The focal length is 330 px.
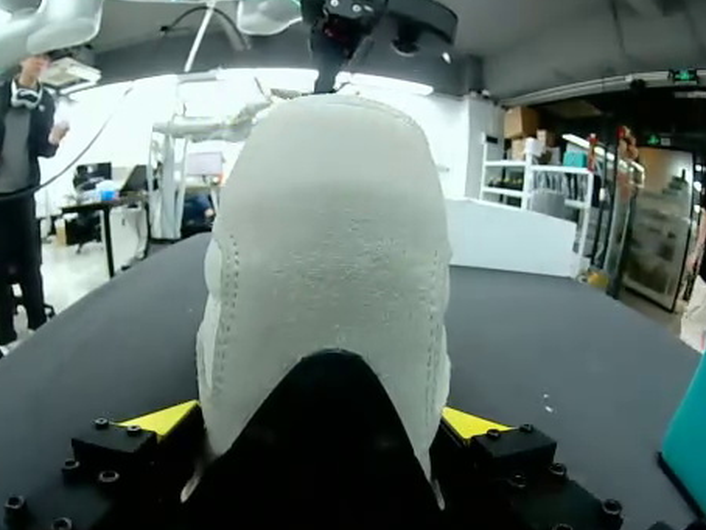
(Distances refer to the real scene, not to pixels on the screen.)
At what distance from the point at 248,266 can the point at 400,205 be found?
0.140ft

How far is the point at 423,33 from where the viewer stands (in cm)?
19.4

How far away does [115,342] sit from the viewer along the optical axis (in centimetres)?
17.2

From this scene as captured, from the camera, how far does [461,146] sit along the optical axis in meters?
4.906

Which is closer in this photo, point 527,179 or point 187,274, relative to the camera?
point 187,274

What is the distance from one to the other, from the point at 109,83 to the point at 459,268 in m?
5.732

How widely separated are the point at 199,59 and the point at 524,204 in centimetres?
501.2

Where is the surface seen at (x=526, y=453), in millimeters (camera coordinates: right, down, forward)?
(46, 46, 66)

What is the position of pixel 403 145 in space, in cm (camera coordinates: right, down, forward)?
(1.5, -3.5, 9.0)

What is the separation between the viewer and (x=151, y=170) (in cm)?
182.2

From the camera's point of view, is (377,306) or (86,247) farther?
(86,247)

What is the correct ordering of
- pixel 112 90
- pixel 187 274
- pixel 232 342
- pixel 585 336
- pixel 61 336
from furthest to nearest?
pixel 112 90, pixel 187 274, pixel 585 336, pixel 61 336, pixel 232 342

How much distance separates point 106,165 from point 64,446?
5503 millimetres

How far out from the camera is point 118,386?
13.2cm

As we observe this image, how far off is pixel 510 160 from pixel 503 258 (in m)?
4.491

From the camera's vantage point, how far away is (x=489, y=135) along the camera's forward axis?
4776mm

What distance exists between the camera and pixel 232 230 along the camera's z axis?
3.27 inches

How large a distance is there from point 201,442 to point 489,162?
537.3 centimetres

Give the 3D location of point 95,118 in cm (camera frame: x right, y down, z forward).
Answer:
(-393.5, -246.4, 364.8)

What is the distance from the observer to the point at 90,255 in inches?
119.67

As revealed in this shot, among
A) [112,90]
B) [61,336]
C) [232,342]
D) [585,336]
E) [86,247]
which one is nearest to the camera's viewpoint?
[232,342]

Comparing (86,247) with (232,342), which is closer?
(232,342)

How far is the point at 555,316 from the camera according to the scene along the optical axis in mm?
309
